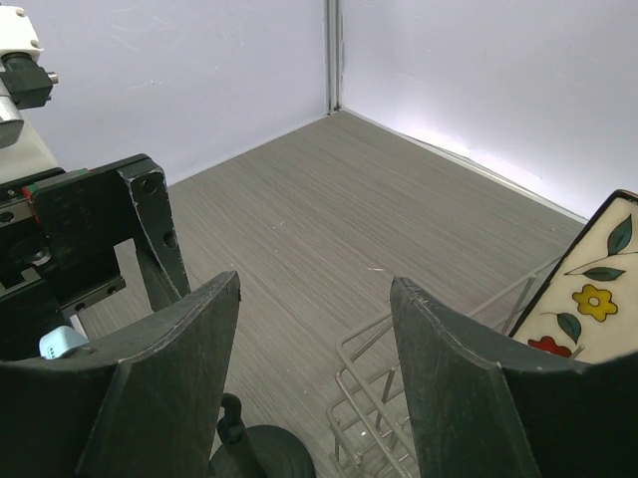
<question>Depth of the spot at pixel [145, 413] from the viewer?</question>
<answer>about 2.8 inches</answer>
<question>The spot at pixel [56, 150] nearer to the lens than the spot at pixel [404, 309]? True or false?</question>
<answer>false</answer>
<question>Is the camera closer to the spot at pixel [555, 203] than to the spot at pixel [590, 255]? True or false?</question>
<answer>false</answer>
